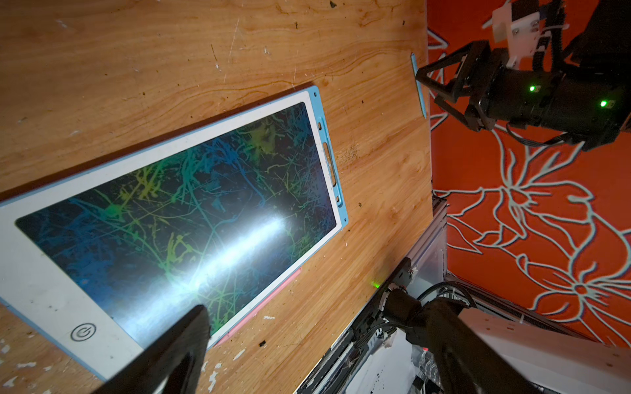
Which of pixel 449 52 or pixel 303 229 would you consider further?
pixel 449 52

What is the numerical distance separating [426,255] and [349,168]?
15.67 inches

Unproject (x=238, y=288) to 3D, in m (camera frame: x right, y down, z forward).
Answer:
(-0.086, 0.098, 0.238)

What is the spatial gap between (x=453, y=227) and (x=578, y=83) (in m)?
0.460

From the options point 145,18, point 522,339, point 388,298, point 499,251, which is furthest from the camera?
point 499,251

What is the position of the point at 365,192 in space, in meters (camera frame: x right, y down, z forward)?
(0.079, 0.002, 0.363)

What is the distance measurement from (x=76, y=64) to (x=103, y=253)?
120mm

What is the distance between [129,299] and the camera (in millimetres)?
177

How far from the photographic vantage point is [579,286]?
0.479m

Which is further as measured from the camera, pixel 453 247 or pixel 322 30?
pixel 453 247

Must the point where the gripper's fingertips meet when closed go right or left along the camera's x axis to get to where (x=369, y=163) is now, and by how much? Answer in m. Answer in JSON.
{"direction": "right", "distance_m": 0.082}

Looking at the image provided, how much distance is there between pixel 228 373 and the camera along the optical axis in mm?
253

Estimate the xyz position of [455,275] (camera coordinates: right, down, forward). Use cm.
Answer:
(44.3, 25.7, 71.4)

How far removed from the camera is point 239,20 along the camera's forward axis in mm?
195

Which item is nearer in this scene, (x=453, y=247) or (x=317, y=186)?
(x=317, y=186)

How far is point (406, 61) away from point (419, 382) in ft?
2.859

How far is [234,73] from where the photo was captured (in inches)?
7.91

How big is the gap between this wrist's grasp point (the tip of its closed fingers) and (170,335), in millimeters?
55

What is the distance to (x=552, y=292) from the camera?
524 mm

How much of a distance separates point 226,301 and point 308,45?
273 millimetres

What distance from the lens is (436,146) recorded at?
0.565 m

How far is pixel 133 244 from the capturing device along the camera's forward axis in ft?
0.565

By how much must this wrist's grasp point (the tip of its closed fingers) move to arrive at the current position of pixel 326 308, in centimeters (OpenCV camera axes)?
(1.3, 12.3, 25.4)

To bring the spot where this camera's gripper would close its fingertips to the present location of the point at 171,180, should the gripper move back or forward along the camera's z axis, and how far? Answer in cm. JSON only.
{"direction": "forward", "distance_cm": 8.5}

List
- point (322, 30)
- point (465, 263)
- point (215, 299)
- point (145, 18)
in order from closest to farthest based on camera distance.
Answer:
point (145, 18)
point (215, 299)
point (322, 30)
point (465, 263)

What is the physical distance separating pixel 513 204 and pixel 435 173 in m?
0.173

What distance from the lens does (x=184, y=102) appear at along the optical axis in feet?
0.590
